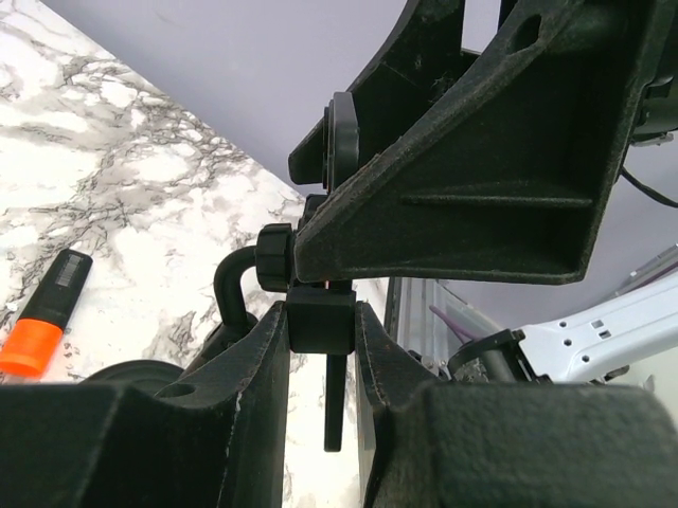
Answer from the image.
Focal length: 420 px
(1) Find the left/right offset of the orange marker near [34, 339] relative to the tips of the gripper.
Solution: Left: 191 millimetres.
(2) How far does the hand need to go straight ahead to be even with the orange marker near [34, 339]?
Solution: 49 millimetres.
